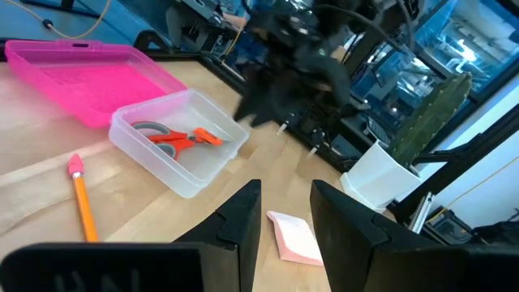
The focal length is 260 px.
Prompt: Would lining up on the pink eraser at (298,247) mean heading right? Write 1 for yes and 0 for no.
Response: 1

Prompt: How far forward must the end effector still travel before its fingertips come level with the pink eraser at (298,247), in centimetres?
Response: 18.9 centimetres in the pointing direction.

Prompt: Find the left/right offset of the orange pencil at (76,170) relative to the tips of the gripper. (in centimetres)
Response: Roughly 19.3 centimetres to the left.

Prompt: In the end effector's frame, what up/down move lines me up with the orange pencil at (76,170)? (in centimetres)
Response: You'd move 5.3 centimetres down.

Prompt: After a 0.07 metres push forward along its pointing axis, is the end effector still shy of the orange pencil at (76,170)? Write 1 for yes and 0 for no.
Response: 1

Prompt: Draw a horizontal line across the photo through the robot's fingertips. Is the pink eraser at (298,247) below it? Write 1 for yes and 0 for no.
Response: 1.

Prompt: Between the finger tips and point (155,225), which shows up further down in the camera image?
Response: Point (155,225) is further down in the camera image.

